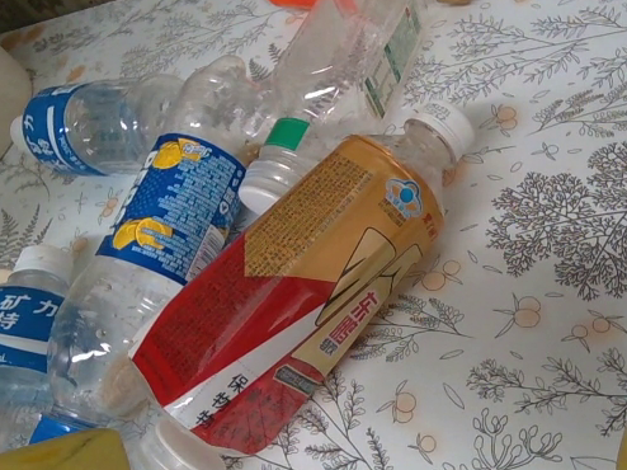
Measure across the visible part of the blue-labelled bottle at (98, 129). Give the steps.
True size ≈ 6.2 cm
Edge pixels: (93, 83), (103, 174)
Apparent size = √((103 - 93)² + (174 - 83)²) = 92 px
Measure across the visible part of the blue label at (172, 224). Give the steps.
True size ≈ 7.5 cm
Edge pixels: (149, 269), (215, 146)
Apparent size = √((215 - 149)² + (269 - 146)²) = 140 px
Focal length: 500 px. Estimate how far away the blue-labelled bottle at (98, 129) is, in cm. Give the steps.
Depth = focal length × true size / apparent size = 500 × 6.2 / 92 = 33.7 cm
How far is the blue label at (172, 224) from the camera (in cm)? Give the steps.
Depth = focal length × true size / apparent size = 500 × 7.5 / 140 = 26.8 cm
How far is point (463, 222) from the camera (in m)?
0.254
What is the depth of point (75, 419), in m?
0.231
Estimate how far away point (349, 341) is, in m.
0.223
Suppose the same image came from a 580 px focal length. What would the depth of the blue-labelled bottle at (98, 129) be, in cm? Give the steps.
Depth = focal length × true size / apparent size = 580 × 6.2 / 92 = 39.1 cm
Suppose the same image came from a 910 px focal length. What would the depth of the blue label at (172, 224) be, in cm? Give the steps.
Depth = focal length × true size / apparent size = 910 × 7.5 / 140 = 48.8 cm
